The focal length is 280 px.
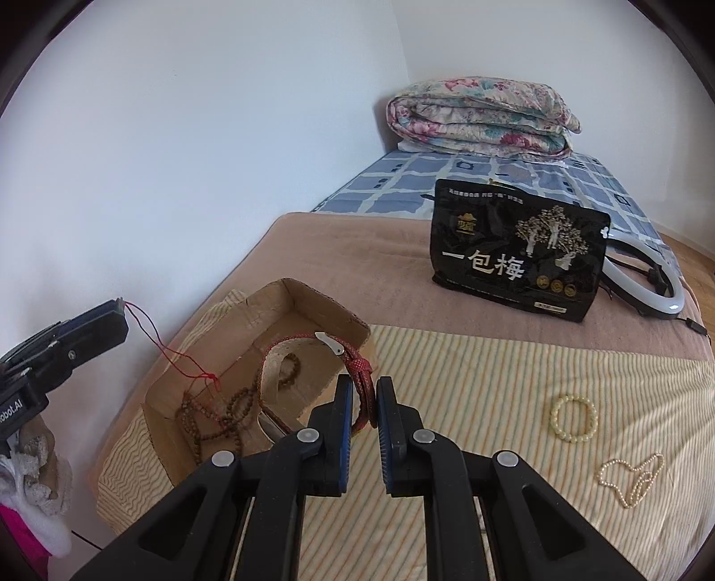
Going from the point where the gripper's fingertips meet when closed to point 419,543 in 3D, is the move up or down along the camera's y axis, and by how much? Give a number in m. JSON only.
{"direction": "down", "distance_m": 0.165}

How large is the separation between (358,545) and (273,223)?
633 mm

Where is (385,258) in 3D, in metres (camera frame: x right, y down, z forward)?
(0.044, -0.088, 0.458)

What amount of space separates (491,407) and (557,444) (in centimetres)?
8.6

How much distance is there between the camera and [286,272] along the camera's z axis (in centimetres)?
47.9

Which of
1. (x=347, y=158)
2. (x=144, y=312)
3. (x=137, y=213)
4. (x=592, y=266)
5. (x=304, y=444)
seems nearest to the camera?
(x=304, y=444)

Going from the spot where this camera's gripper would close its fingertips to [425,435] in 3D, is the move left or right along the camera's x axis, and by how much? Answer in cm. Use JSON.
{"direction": "right", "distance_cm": 2.0}

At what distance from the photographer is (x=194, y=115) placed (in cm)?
34.3

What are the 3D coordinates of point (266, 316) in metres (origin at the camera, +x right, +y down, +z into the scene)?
(-0.128, 0.008, 0.364)

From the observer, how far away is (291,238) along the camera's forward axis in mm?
556

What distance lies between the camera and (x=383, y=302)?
15.12 inches

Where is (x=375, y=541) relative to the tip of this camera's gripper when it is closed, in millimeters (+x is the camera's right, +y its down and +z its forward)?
(13, 167, 50)

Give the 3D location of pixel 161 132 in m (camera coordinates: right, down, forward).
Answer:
(-0.337, -0.305, 0.304)

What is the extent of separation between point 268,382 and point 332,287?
0.305 metres

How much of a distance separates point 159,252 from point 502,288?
0.543 m

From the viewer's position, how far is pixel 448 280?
1.239 ft

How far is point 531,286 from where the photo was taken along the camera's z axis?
0.984 feet

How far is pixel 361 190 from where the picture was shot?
74.4cm

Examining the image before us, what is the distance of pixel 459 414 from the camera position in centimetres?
25.1

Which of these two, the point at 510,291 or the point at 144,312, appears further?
the point at 144,312

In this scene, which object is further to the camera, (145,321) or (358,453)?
(145,321)

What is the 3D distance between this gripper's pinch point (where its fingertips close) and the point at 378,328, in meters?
0.223

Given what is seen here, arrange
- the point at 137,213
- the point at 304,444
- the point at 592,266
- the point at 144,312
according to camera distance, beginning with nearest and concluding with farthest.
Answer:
the point at 304,444, the point at 592,266, the point at 137,213, the point at 144,312

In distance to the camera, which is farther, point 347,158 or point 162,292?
point 347,158

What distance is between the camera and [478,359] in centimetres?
28.9

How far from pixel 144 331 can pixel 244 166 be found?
0.387 m

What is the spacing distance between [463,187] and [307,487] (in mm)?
344
